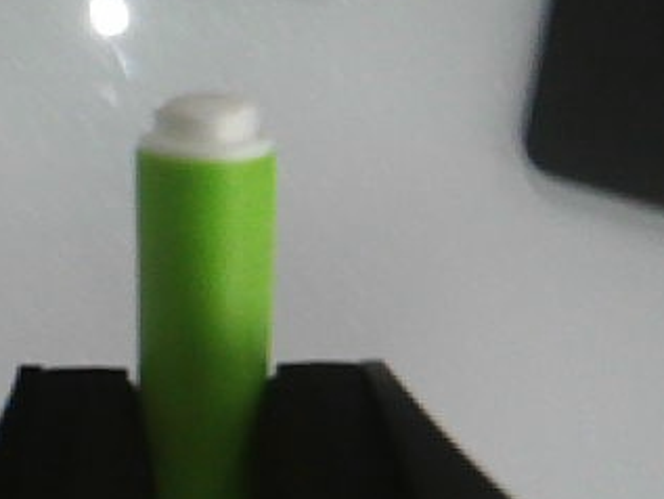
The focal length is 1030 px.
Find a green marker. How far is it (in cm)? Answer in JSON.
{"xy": [204, 164], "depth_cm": 9.7}
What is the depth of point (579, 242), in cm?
26.3
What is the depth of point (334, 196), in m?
0.27
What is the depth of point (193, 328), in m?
0.10
